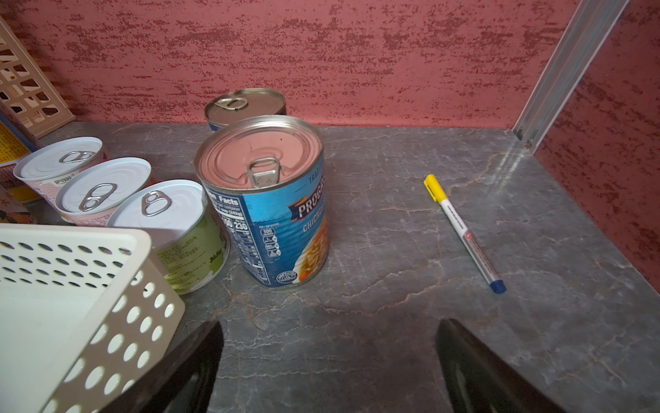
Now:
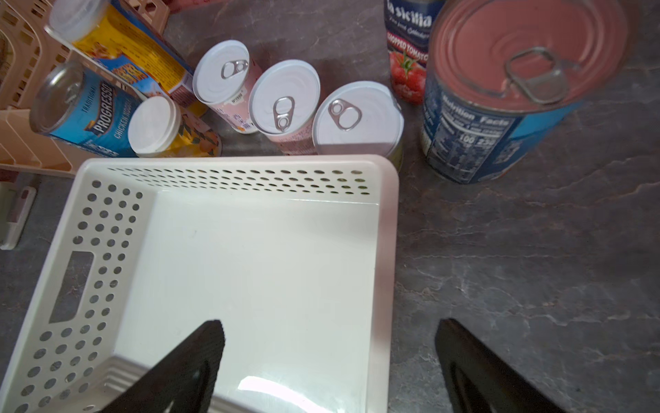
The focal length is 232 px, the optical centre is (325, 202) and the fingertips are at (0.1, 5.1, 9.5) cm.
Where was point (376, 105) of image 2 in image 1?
[188, 199]
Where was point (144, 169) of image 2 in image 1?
out of view
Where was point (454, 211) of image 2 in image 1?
[258, 318]
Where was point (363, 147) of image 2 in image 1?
[155, 232]
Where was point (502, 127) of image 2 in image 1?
[237, 208]
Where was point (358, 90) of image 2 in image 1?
[179, 186]
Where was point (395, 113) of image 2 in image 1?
[200, 206]
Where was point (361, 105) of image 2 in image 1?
[174, 197]
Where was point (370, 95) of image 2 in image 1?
[187, 191]
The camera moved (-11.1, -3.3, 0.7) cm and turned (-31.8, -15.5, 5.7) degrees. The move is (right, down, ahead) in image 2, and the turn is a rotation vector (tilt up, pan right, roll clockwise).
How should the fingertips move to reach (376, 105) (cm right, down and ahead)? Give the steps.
Match in image 1: (188, 199)
Lens distortion: small
Without the rotation = (188, 199) rotated by (31.8, 15.5, -5.7) degrees = (243, 75)
Shift in x = 243 - 376 = -133 px
Pixels from centre = 243 - 325 = -82 px
Depth = (focal length × move right - pixels from centre × move ahead) / shift = (232 × (-11.1) - (-82) × 0.7) / (-133) = (-2575.2 - (-57.4)) / (-133) = -2517.8 / (-133) = 18.9 cm
Right of the camera ≈ 4.2 cm
Down from the camera ≈ -7.3 cm
From the fingertips = (right, down, depth) - fingertips = (4.2, -7.3, 18.9) - (0.1, 5.1, 9.5) = (4.1, -12.4, 9.4) cm
Between the fingers? no
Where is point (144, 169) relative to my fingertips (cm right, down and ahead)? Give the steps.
Match in image 1: out of view, so can't triangulate
Estimated depth ≈ 24.4 cm
Right of the camera ≈ -19.1 cm
Down from the camera ≈ -3.3 cm
From the fingertips = (right, down, depth) - fingertips = (-19.1, -3.3, 24.4) - (0.1, 5.1, 9.5) = (-19.2, -8.4, 14.9) cm
Between the fingers? no
